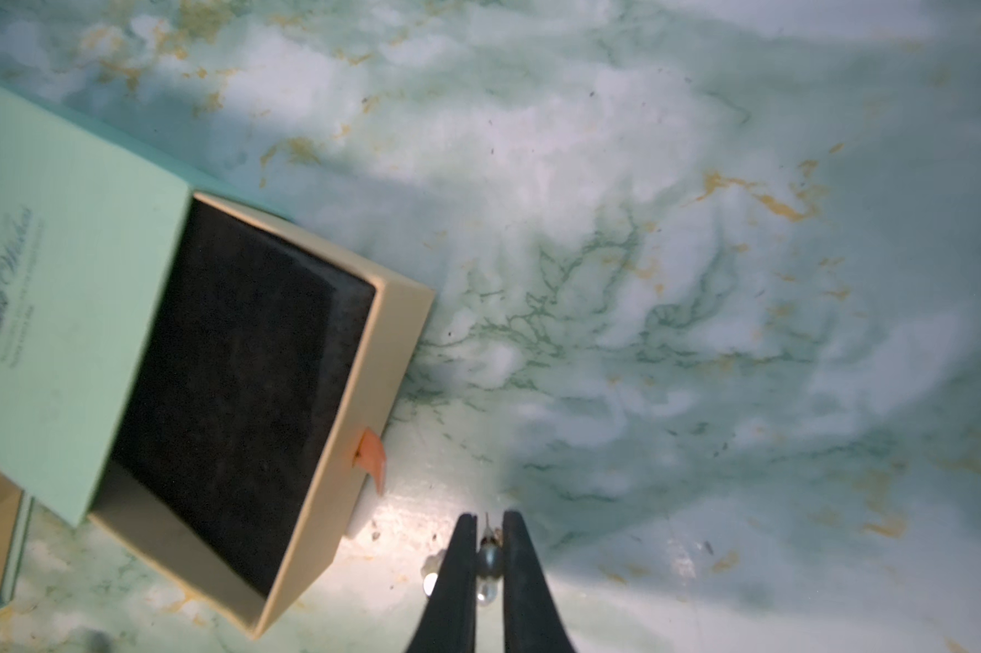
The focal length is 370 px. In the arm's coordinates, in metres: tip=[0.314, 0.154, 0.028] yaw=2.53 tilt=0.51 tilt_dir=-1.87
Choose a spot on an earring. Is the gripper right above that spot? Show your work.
Earring: at (488, 558)
Spot straight below the gripper: (487, 507)
Gap right in the picture ≈ 0.005 m
Gap up in the picture ≈ 0.003 m
Picture right, in the arm's axes = (cos(yaw), sin(yaw)) = (cos(2.53), sin(2.53)) = (-0.819, 0.574)
Picture up, in the arm's axes = (-sin(yaw), cos(yaw)) = (-0.574, -0.819)
Move = gap right × picture right + gap up × picture up = 0.005 × (-0.819, 0.574) + 0.003 × (-0.574, -0.819) = (-0.006, 0.000) m
Goal = tip + move = (0.314, 0.154) + (-0.006, 0.000) = (0.308, 0.154) m
Length of the move = √((-0.006)² + 0.000²) = 0.006 m
Lined up (within 0.02 m)? 0.006 < 0.02, so yes
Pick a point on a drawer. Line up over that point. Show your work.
Drawer: at (386, 343)
Spot straight below the gripper: (487, 507)
Gap right in the picture ≈ -0.022 m
Gap up in the picture ≈ 0.046 m
Picture right, in the arm's axes = (cos(yaw), sin(yaw)) = (cos(2.53), sin(2.53)) = (-0.819, 0.574)
Picture up, in the arm's axes = (-sin(yaw), cos(yaw)) = (-0.574, -0.819)
Move = gap right × picture right + gap up × picture up = -0.022 × (-0.819, 0.574) + 0.046 × (-0.574, -0.819) = (-0.008, -0.050) m
Goal = tip + move = (0.314, 0.154) + (-0.008, -0.050) = (0.306, 0.104) m
Length of the move = √((-0.008)² + (-0.050)²) = 0.051 m
Lined up to begin with (within 0.02 m)? 0.051 ≥ 0.02, so no
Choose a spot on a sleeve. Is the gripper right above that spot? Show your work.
Sleeve: at (57, 274)
Spot straight below the gripper: (487, 507)
Gap right in the picture ≈ -0.110 m
Gap up in the picture ≈ 0.061 m
Picture right, in the arm's axes = (cos(yaw), sin(yaw)) = (cos(2.53), sin(2.53)) = (-0.819, 0.574)
Picture up, in the arm's axes = (-sin(yaw), cos(yaw)) = (-0.574, -0.819)
Move = gap right × picture right + gap up × picture up = -0.110 × (-0.819, 0.574) + 0.061 × (-0.574, -0.819) = (0.055, -0.113) m
Goal = tip + move = (0.314, 0.154) + (0.055, -0.113) = (0.369, 0.041) m
Length of the move = √(0.055² + (-0.113)²) = 0.126 m
Lined up (within 0.02 m)? 0.126 ≥ 0.02, so no
